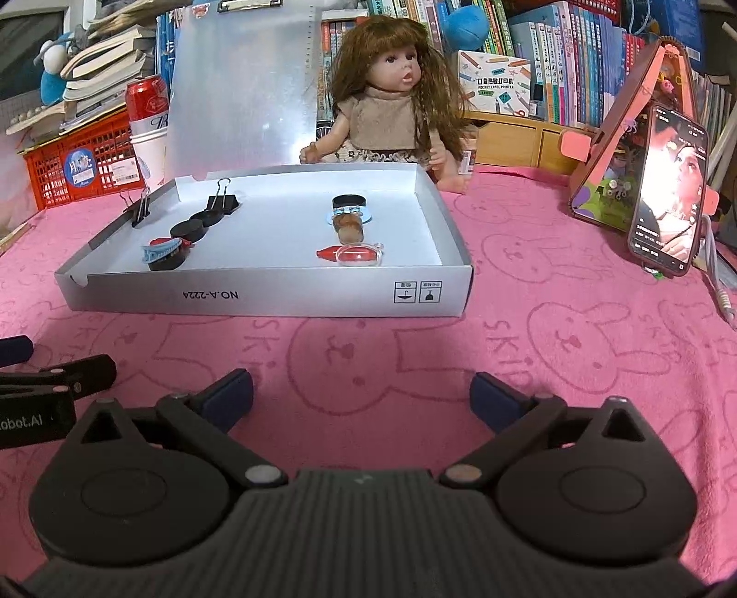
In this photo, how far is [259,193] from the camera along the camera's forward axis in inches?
14.69

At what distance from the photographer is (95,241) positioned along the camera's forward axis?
235 mm

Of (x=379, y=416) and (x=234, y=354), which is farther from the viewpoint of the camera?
(x=234, y=354)

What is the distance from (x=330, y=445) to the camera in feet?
0.443

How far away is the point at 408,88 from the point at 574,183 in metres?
0.236

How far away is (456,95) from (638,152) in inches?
9.52

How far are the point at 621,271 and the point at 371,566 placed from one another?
0.320 meters

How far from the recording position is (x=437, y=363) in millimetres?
173

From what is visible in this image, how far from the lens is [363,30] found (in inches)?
12.63

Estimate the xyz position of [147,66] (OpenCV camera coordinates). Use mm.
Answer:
(-348, -363, 375)

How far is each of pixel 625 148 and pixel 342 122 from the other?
13.83 inches

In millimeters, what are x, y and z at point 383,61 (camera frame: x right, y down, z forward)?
(22, -272, 337)

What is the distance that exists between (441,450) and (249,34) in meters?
0.550

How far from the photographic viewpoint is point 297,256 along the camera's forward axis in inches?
10.16

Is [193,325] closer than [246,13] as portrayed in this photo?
Yes

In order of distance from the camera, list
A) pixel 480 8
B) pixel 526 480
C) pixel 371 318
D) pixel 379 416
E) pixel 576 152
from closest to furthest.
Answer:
1. pixel 526 480
2. pixel 379 416
3. pixel 371 318
4. pixel 576 152
5. pixel 480 8

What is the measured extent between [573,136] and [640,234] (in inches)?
6.16

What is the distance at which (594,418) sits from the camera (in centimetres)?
6.8

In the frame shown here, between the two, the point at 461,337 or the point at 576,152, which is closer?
the point at 461,337

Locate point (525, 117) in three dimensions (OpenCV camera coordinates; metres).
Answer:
(0.251, -0.276, 0.443)

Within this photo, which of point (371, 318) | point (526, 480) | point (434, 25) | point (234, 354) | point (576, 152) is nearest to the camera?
point (526, 480)

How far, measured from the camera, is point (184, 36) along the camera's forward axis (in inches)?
14.15

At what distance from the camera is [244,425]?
14.0 centimetres
